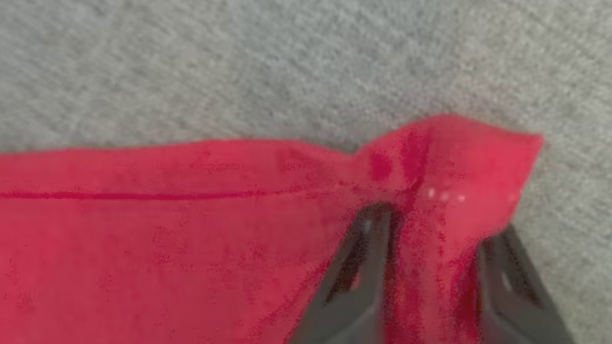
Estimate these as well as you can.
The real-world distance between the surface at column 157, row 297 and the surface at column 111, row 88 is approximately 3.6 centimetres.
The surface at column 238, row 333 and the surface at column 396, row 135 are 4.3 centimetres apart.
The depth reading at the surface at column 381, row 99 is 9.1 centimetres.
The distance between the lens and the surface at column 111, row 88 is 9.9 centimetres.
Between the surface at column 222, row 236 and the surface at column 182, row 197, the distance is 0.9 centimetres.
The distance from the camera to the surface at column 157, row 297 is 10.1 centimetres.
